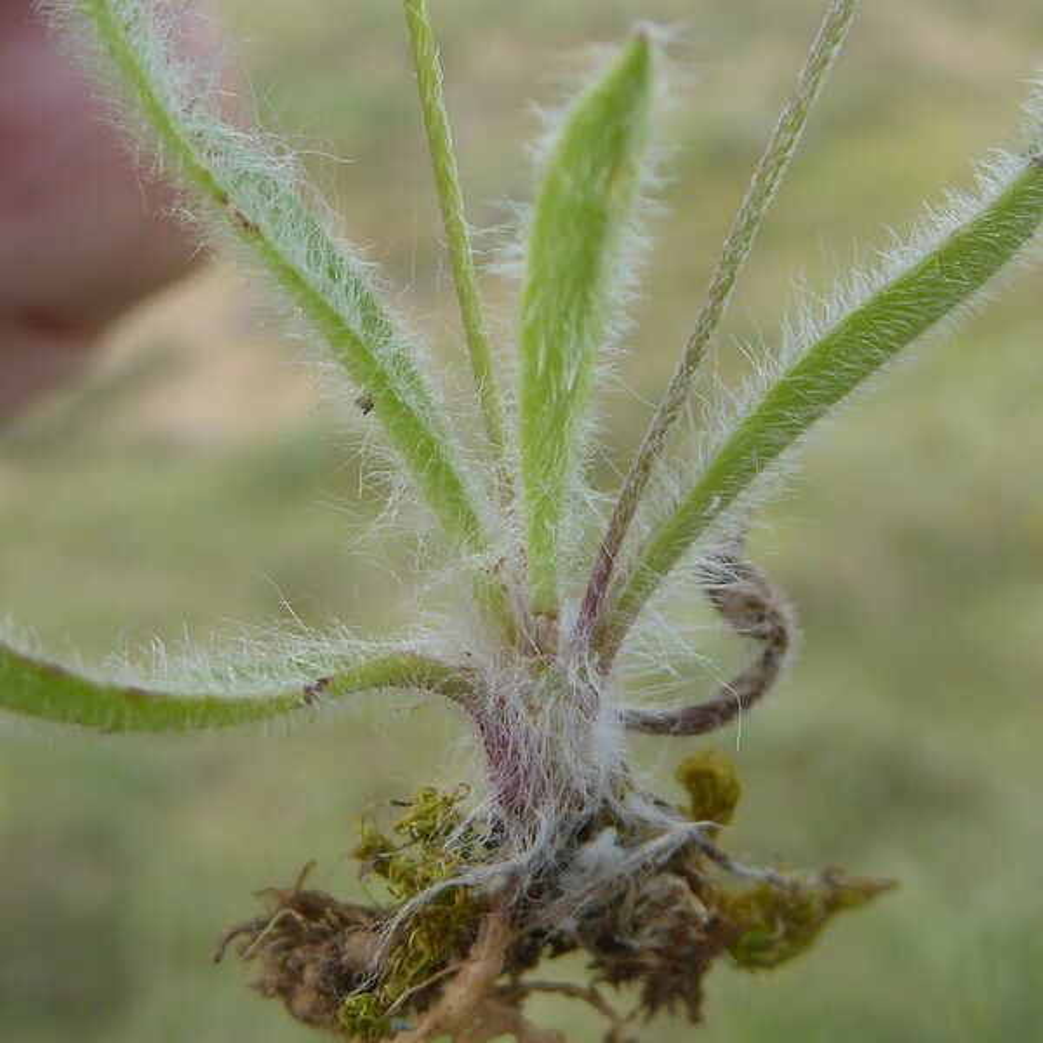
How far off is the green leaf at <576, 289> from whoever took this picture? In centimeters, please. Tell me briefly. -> Estimated at 7.5cm.
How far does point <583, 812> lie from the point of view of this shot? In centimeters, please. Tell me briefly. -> Around 8.9cm.
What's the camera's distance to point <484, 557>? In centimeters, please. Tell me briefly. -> Approximately 8.8cm.
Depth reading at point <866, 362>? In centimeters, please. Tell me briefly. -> Depth: 8.5cm.
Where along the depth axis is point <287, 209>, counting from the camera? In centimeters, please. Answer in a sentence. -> That's 8.7cm.
